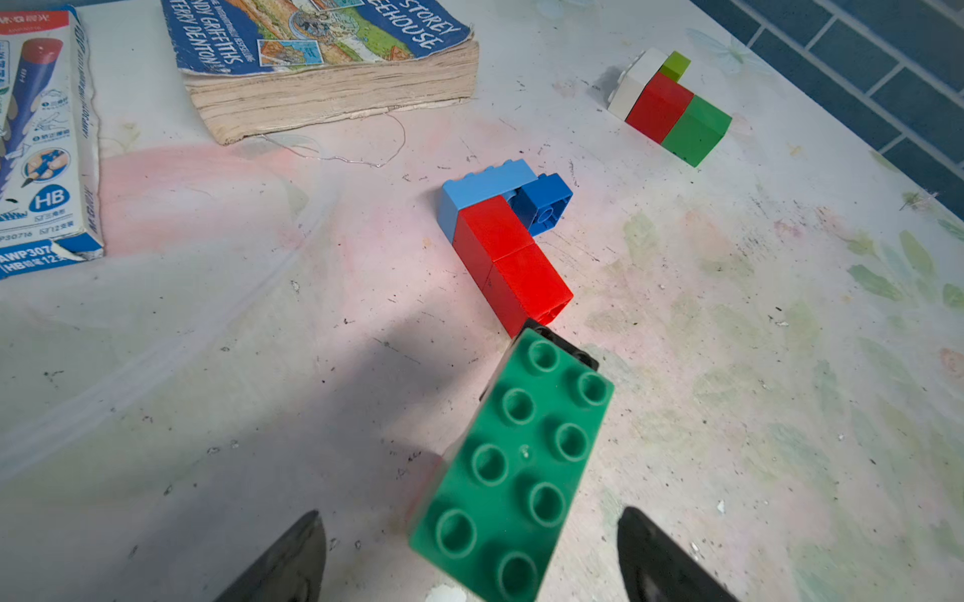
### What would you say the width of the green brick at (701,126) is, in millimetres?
It's about 37 mm across.

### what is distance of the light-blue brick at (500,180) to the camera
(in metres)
About 0.214 m.

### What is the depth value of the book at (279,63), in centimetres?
That's 21.5 cm.

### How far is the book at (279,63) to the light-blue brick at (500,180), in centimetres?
Around 15.7 cm, point to point.

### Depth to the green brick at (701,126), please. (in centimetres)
It's about 28.7 cm away.

